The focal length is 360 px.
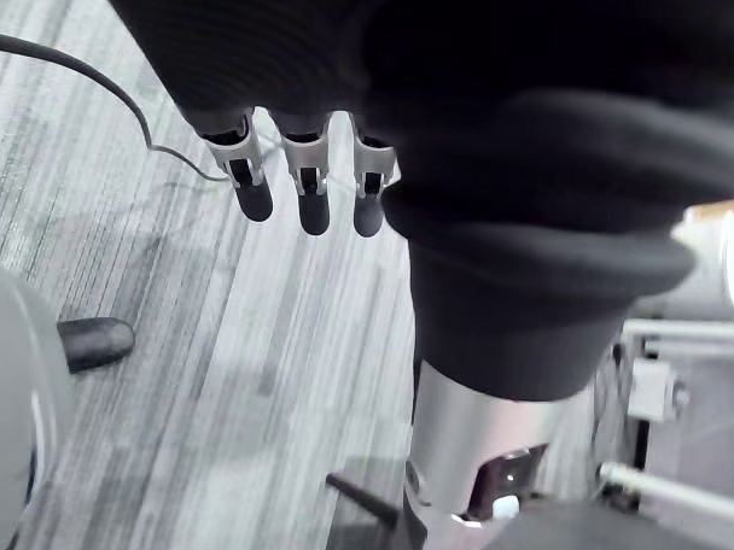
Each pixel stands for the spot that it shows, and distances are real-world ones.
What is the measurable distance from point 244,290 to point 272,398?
21.4 centimetres

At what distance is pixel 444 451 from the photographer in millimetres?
76

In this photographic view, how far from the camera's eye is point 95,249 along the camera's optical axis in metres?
0.552

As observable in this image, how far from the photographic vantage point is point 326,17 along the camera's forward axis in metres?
0.054

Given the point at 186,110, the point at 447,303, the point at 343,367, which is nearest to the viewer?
the point at 447,303

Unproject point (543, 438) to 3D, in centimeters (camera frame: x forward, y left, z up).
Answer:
(7.2, -3.6, -3.3)

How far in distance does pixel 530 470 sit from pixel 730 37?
7.9 cm

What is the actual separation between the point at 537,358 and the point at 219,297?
0.650 meters

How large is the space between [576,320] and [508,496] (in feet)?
0.155

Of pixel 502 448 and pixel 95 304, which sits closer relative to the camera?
pixel 502 448

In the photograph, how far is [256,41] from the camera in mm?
62

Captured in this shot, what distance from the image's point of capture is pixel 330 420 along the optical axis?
77.5 cm

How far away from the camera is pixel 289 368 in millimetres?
718

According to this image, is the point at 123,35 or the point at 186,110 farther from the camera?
the point at 123,35

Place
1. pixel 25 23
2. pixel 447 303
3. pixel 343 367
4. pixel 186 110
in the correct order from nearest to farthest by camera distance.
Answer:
pixel 447 303
pixel 186 110
pixel 25 23
pixel 343 367

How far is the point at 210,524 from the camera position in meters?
0.639

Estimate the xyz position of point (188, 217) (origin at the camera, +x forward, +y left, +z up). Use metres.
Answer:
(0.624, 0.296, 0.096)

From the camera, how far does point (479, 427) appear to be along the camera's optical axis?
7.0 cm

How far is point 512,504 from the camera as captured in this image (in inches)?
3.22

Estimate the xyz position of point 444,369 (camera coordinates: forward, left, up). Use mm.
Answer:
(71, -15, -19)

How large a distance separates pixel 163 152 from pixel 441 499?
2.202ft

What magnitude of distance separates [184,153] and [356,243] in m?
0.363

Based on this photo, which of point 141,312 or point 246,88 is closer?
point 246,88
